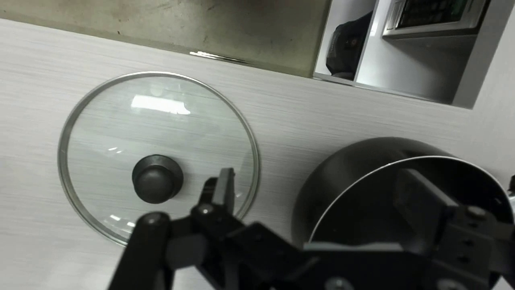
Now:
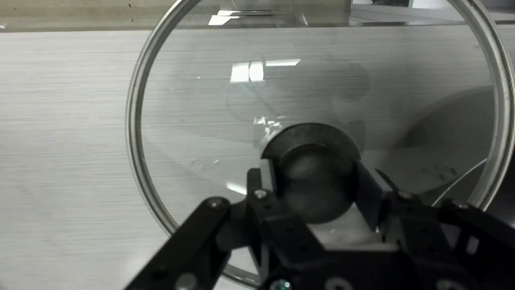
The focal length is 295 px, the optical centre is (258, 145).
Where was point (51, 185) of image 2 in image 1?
[16, 161]
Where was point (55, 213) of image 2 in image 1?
[11, 189]
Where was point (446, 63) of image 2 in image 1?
[361, 115]
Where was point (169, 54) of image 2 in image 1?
[152, 68]
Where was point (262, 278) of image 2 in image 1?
on the gripper
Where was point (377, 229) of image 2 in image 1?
on the gripper
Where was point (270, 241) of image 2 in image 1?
on the gripper
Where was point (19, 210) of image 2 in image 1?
out of view
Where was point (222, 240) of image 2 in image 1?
on the gripper
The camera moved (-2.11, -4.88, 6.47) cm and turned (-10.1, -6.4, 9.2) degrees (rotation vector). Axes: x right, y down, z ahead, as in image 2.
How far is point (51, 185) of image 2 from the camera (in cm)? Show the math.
Match in image 1: (16, 161)
Lens distortion: small
Without the rotation = (16, 161) rotated by (10.1, 6.4, -9.2) degrees = (69, 143)
Disparity in y = 143 - 185 = -42 px
Pixels from centre = 143 - 145 = -2 px
Depth = (focal length * move down - pixels from centre * move ahead) / disparity = (295 * (-4.88) - (-2) * 6.47) / (-42) = (-1439.6 - (-12.94)) / (-42) = -1426.66 / (-42) = 34.0 cm
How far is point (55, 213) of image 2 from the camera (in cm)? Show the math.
Match in image 1: (11, 189)
Lens distortion: small
Without the rotation = (11, 189) rotated by (10.1, 6.4, -9.2) degrees = (72, 168)
Disparity in y = 168 - 213 = -45 px
Pixels from centre = 168 - 145 = 23 px
Depth = (focal length * move down - pixels from centre * move ahead) / disparity = (295 * (-4.88) - 23 * 6.47) / (-45) = (-1439.6 - 148.81) / (-45) = -1588.41 / (-45) = 35.3 cm
